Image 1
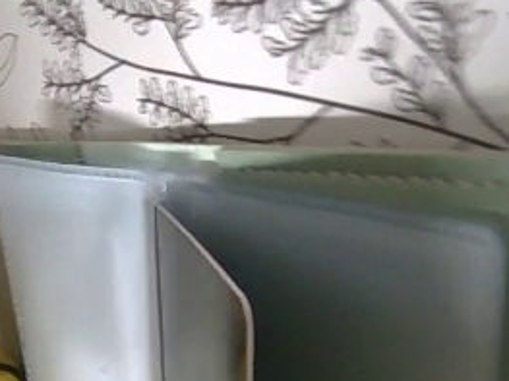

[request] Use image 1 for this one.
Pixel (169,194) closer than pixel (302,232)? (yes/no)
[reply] no
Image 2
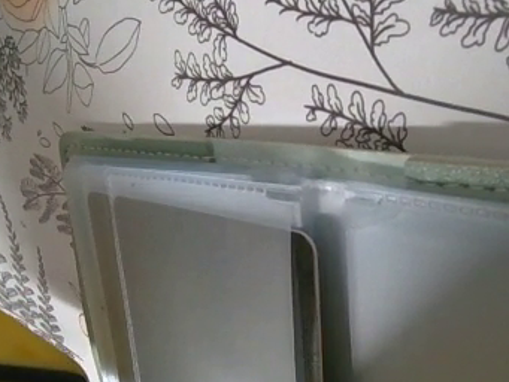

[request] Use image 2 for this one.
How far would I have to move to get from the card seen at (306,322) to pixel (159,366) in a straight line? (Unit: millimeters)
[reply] 59
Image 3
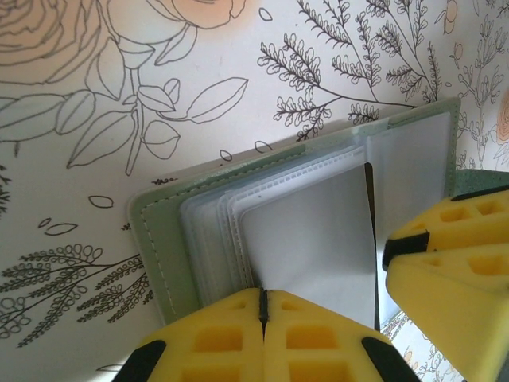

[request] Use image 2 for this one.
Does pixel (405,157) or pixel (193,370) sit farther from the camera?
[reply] pixel (193,370)
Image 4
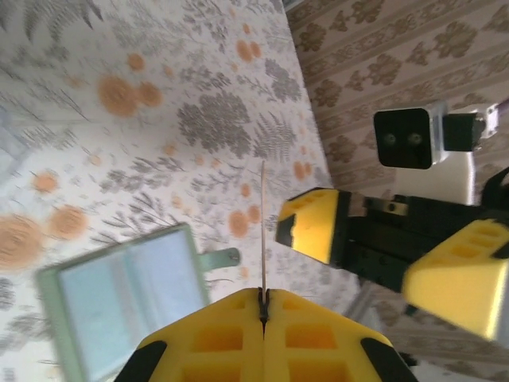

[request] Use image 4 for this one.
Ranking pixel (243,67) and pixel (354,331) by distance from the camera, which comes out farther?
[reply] pixel (243,67)
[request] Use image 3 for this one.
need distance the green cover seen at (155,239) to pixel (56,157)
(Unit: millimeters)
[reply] 30
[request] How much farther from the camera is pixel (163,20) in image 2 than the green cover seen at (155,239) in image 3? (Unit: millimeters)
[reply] 31
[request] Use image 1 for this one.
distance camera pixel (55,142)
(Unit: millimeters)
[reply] 156
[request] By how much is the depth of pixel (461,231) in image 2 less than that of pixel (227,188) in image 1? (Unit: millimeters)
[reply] 40
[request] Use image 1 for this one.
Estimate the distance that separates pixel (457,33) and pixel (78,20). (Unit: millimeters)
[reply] 80
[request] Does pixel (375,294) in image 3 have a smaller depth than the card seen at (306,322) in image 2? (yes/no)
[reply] no
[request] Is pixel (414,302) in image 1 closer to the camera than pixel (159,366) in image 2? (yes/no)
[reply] yes
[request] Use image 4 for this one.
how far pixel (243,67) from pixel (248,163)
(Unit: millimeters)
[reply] 171
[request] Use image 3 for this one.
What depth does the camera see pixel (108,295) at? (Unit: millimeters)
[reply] 80
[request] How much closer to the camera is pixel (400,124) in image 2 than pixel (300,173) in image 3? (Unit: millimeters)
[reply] 24
